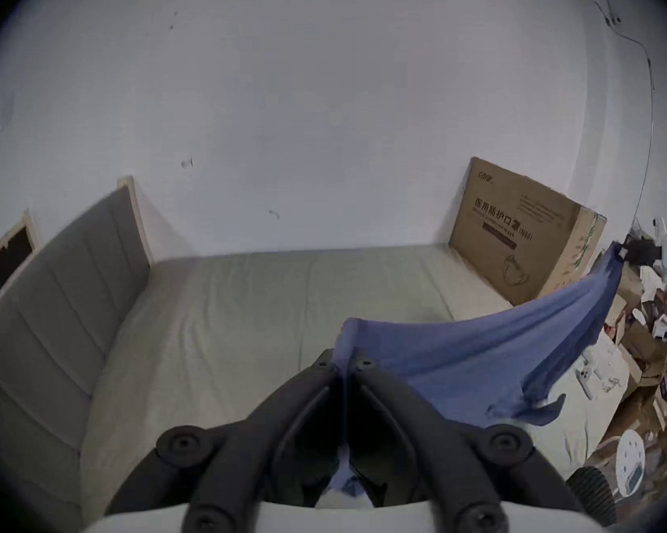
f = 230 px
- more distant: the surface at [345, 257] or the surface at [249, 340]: surface at [345, 257]
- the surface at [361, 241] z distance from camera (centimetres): 105.7
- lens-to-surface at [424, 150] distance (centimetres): 86.2
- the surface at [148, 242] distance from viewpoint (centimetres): 80.1
